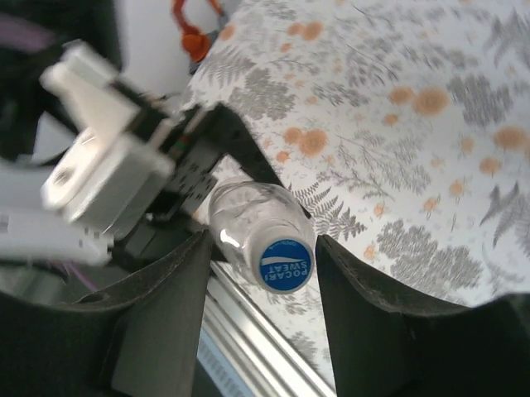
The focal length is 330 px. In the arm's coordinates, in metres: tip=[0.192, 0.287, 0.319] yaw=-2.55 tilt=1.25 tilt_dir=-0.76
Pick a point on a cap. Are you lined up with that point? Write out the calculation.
Cap: pixel (280, 258)
Spot straight below the gripper: (262, 239)
Error right in the image ≈ 0.007 m
Error up in the image ≈ -0.009 m
Image right, in the arm's axes = (cos(yaw), sin(yaw)) = (cos(-2.55), sin(-2.55)) = (-0.830, -0.558)
Image up, in the arm's axes = (-sin(yaw), cos(yaw)) = (0.558, -0.830)
Move = error right * image right + error up * image up = 0.007 * (-0.830, -0.558) + (-0.009) * (0.558, -0.830) = (-0.011, 0.004) m
Goal = tip + move = (0.192, 0.287) + (-0.011, 0.004) = (0.181, 0.291) m
Length of the move = sqrt((-0.011)^2 + 0.004^2) = 0.012 m
Lined up (within 0.02 m)? 0.012 < 0.02, so yes
